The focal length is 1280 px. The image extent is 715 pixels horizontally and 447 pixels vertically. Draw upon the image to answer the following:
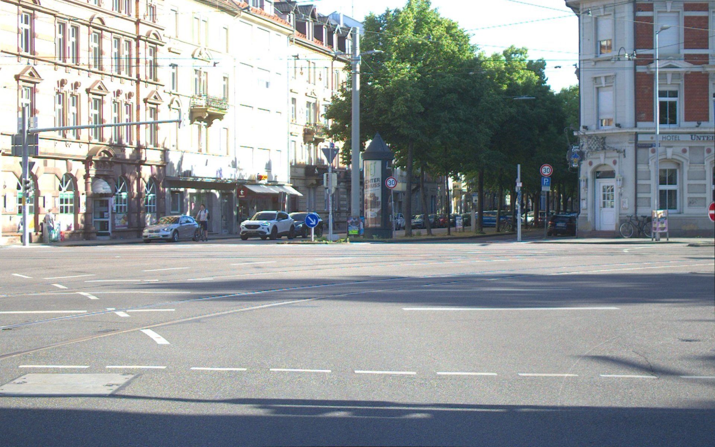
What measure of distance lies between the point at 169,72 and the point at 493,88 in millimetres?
19757

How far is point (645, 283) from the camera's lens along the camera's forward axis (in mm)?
22265

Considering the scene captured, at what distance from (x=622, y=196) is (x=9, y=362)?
5306 cm

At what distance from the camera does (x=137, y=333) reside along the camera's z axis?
45.2ft

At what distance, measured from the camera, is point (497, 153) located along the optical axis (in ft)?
260

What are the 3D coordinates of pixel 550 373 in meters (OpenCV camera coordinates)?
(1.70, 1.34, 11.12)

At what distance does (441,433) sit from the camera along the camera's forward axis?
27.2 feet

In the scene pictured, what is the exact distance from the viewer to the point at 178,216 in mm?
67691

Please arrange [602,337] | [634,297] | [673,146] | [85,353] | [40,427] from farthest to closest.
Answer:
[673,146], [634,297], [602,337], [85,353], [40,427]

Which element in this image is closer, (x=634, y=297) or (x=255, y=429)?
(x=255, y=429)

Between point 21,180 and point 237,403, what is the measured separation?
53308 mm

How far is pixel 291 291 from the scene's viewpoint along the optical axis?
65.0 ft

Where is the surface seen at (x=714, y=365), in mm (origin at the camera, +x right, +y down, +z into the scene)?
(3341, 1349, 11849)

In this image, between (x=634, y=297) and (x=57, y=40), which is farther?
(x=57, y=40)

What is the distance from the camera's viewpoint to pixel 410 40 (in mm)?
68030

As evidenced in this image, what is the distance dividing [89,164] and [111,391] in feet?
192

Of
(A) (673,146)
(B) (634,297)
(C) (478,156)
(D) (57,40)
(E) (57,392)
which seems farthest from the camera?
(C) (478,156)

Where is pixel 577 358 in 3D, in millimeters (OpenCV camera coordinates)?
(2102, 1318, 12091)

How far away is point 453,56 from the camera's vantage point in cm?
6839

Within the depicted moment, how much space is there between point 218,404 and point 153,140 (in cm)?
6570

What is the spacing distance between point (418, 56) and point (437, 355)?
56642 millimetres

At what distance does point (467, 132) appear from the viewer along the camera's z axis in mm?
68840

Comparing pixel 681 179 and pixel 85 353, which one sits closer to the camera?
pixel 85 353
